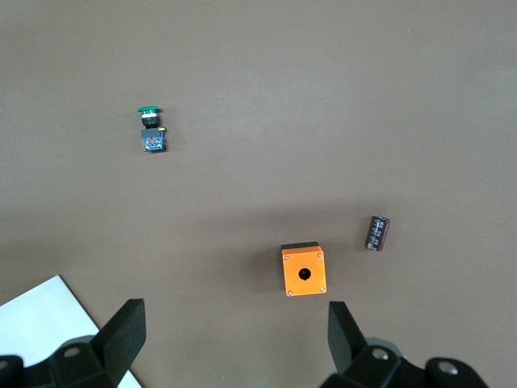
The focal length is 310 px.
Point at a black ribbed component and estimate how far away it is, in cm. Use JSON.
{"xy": [376, 234], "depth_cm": 57.7}
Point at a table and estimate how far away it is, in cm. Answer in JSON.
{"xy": [233, 318], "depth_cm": 63.2}
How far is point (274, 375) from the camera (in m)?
0.648
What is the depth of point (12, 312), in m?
0.507
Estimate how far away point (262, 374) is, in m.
0.649
